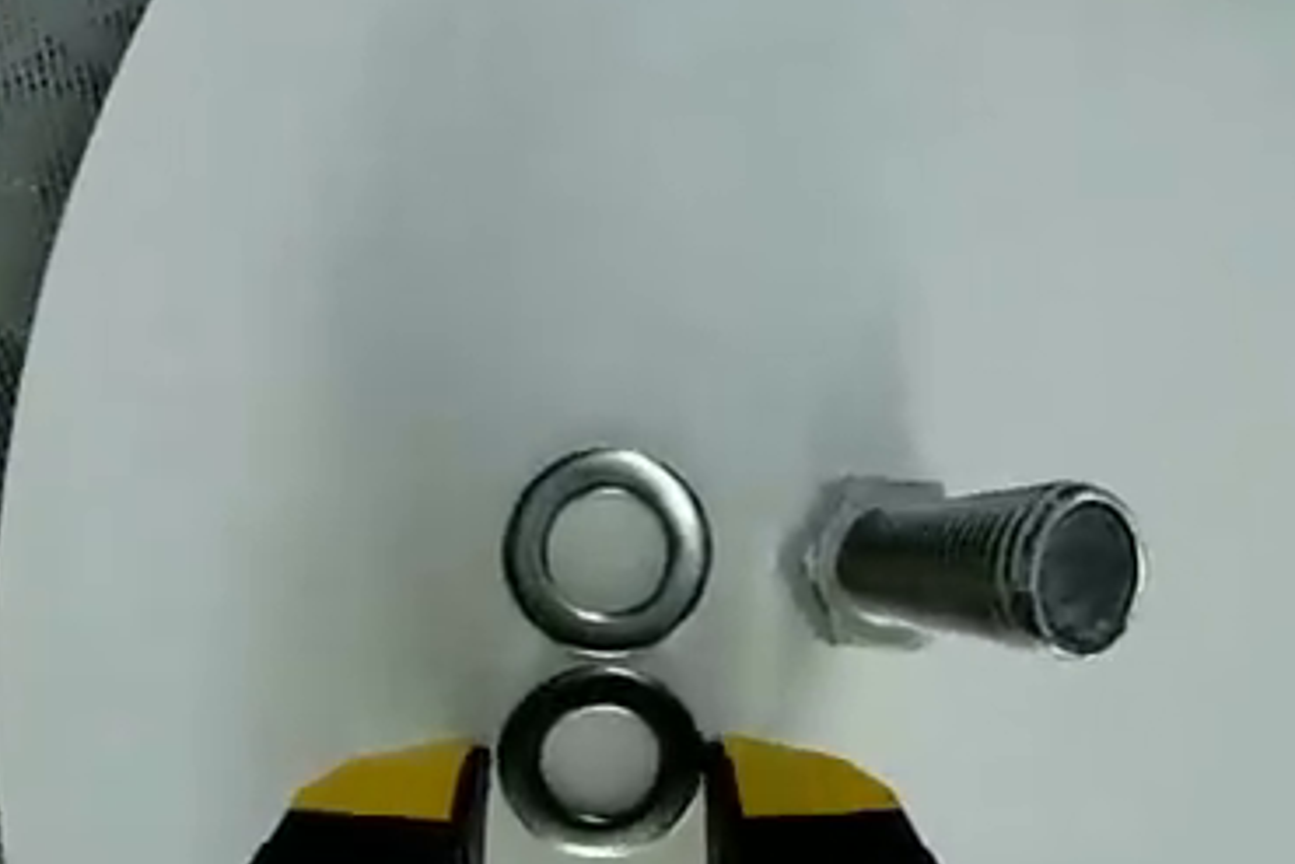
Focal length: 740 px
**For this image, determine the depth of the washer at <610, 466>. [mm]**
137

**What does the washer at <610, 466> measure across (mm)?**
38

